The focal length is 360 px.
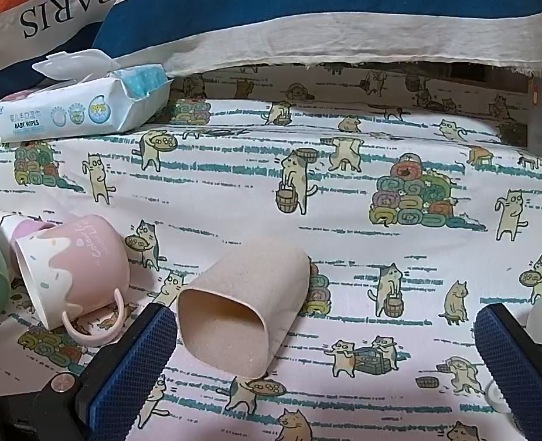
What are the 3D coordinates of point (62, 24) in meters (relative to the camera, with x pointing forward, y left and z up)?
(0.330, 0.259, 0.223)

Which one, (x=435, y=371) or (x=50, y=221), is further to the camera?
(x=50, y=221)

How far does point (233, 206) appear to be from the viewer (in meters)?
0.315

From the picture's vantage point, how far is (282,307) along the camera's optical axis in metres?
0.255

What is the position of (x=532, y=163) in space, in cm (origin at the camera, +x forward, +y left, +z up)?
(25.5, -23.0, 4.9)

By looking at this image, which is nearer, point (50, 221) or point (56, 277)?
point (56, 277)

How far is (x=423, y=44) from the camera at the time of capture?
0.910 feet

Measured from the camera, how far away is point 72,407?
2.59 inches

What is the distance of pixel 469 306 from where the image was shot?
0.297 metres

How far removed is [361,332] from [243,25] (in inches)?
12.32

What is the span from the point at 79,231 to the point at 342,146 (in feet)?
0.771

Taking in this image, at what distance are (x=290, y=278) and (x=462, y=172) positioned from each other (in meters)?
0.168

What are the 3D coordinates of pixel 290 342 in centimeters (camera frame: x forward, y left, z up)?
(28.1, -1.4, -9.9)

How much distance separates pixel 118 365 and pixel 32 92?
0.427m

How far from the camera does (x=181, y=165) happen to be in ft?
1.023

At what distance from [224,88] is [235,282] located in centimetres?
28.6

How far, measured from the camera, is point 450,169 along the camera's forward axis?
27.1cm

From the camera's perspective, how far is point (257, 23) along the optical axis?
31.6 centimetres

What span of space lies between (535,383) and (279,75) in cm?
42.2

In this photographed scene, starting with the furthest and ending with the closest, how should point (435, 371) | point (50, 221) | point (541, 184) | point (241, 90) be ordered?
point (241, 90) → point (50, 221) → point (541, 184) → point (435, 371)

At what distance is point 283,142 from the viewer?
0.290 meters

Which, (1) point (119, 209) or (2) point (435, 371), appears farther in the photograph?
(1) point (119, 209)

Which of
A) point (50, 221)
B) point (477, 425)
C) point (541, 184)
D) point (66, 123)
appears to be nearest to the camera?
point (477, 425)
